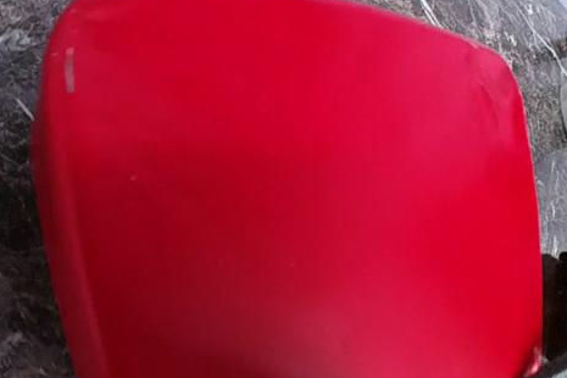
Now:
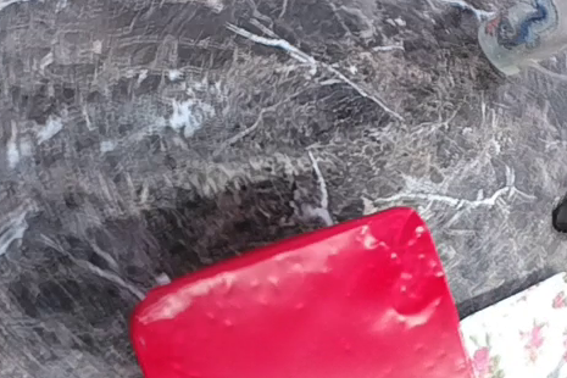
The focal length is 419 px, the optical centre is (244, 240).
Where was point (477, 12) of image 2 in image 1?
[562, 69]
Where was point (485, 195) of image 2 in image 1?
hidden
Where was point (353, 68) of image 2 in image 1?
hidden
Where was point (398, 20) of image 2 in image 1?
[511, 37]
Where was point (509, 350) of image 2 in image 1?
out of view
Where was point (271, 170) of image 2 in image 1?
hidden
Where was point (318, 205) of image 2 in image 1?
hidden
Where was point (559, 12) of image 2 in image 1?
out of view
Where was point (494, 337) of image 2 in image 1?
out of view
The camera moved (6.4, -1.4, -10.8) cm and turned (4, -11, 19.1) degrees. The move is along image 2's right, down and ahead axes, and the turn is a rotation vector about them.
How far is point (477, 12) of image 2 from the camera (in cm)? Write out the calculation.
In image 1: (562, 69)
Lens distortion: too large to triangulate
Depth ≈ 43.2 cm
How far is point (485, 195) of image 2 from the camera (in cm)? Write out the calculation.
In image 1: hidden, so can't triangulate
Depth ≈ 35.5 cm
